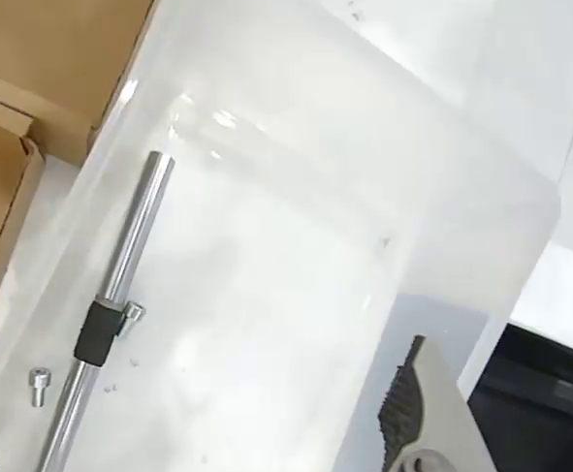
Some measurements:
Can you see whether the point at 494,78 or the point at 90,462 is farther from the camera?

point at 494,78

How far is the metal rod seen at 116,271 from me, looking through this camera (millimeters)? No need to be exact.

252

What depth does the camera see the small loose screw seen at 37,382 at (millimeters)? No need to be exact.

230

